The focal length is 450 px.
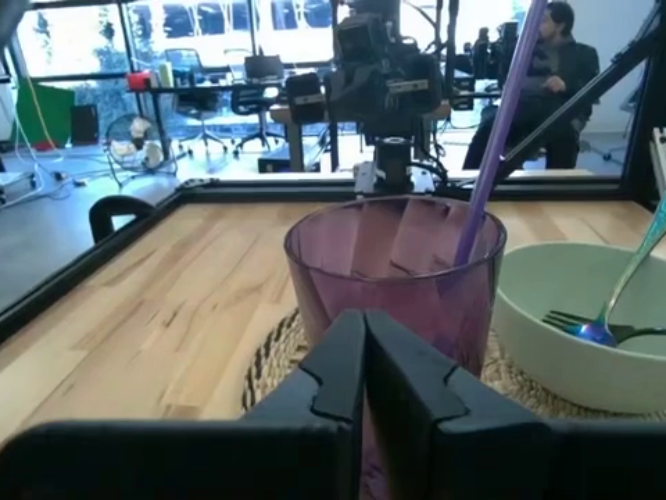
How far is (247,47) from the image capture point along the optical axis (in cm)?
443.3

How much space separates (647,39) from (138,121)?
15.601 ft

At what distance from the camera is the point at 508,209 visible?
0.69 m

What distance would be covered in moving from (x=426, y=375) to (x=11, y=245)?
3740mm

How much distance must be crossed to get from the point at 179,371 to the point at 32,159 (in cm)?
546.6

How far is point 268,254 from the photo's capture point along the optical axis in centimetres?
57.4

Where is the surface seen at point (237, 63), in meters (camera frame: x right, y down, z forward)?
(-0.958, -1.873, 4.491)

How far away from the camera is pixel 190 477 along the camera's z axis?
0.118 ft

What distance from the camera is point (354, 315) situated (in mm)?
102

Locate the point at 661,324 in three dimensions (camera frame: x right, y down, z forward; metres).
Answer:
(0.234, 0.053, 0.321)

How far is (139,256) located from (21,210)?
4.00 meters

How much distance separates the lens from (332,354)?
0.08m

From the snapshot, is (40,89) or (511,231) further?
(40,89)

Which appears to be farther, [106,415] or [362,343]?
[106,415]

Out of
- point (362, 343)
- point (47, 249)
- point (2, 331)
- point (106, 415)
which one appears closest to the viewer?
point (362, 343)

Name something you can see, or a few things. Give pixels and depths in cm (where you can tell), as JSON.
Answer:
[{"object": "purple straw", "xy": [496, 132]}, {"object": "cup", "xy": [397, 278]}, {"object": "table", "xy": [189, 299], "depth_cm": 48.0}]

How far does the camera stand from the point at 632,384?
249 mm

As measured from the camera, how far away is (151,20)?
14.351ft
